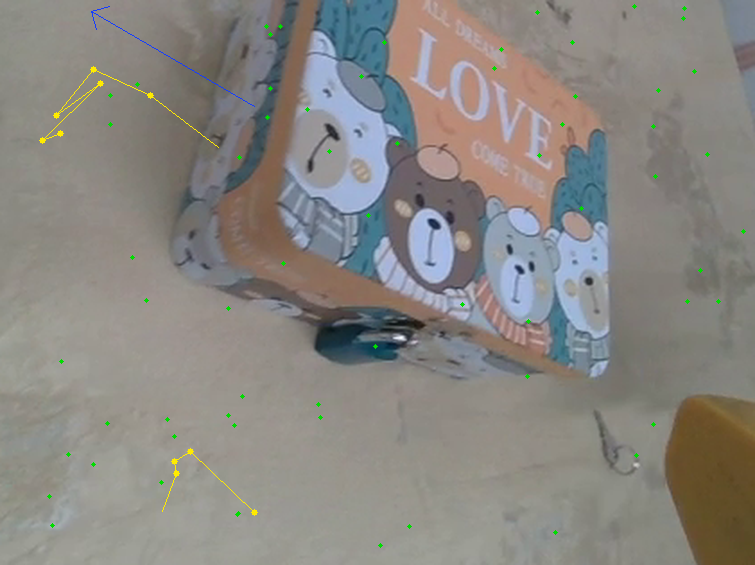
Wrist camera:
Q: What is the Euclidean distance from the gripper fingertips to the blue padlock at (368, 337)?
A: 181 millimeters
